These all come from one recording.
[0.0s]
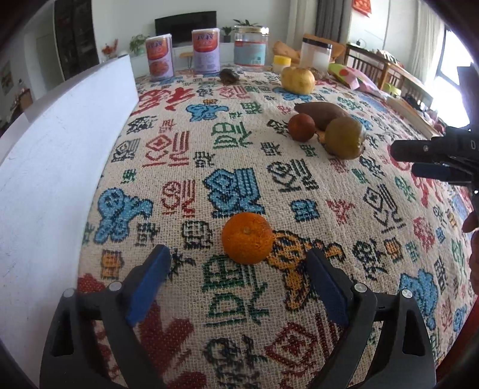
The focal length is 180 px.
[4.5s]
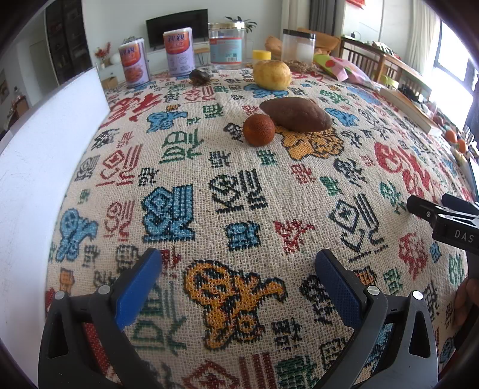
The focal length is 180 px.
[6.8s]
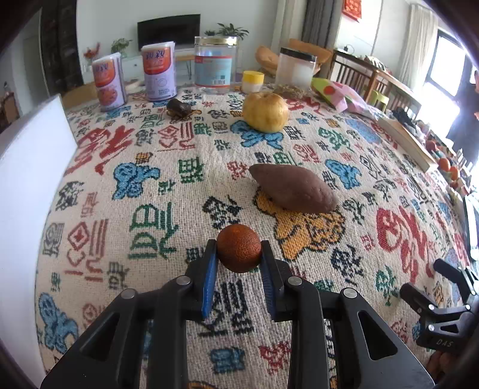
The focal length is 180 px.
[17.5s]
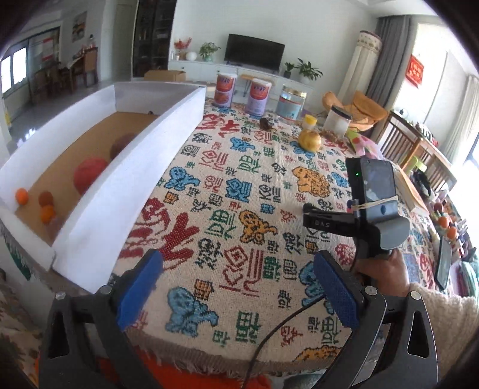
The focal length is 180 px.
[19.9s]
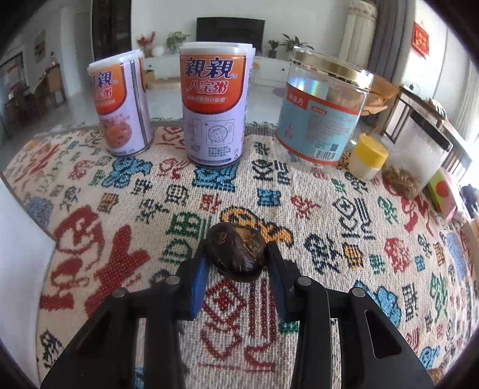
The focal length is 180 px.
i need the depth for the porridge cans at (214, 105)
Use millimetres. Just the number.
138
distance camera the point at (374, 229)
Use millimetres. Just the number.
155
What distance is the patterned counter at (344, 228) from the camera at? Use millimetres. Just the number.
154
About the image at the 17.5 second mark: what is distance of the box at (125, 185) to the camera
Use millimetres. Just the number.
191
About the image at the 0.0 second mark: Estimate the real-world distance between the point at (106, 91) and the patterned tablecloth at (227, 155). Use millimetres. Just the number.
178
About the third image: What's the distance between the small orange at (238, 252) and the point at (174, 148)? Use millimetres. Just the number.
167
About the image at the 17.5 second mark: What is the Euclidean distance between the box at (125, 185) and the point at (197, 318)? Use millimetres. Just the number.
173
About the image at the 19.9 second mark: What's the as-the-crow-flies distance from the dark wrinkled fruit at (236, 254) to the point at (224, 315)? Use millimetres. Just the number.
44
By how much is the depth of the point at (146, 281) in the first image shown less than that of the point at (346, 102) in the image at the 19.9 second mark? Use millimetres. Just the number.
60
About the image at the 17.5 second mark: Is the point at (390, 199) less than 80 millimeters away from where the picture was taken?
No
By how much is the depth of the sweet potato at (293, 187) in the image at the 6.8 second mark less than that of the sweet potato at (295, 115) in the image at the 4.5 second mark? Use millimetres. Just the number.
26
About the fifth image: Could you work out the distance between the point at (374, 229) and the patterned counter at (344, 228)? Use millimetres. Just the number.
44
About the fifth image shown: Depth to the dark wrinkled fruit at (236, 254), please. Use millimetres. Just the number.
102
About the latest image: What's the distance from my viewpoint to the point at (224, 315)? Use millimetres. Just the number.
103
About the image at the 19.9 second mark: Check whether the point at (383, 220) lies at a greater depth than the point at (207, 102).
Yes
